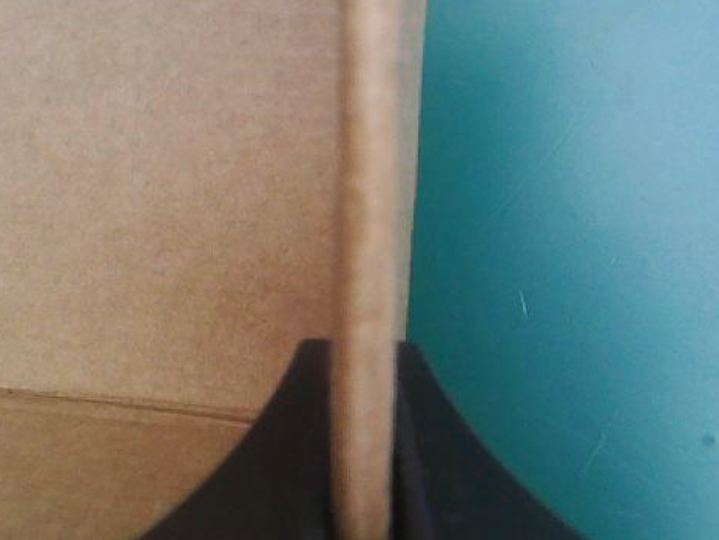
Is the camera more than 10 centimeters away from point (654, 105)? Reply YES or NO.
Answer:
YES
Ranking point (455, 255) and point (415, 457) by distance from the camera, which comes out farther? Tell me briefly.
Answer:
Point (455, 255) is farther.
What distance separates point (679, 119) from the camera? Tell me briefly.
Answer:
Estimated at 27.2 centimeters.
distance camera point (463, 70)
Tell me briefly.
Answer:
Depth: 29.3 centimeters.
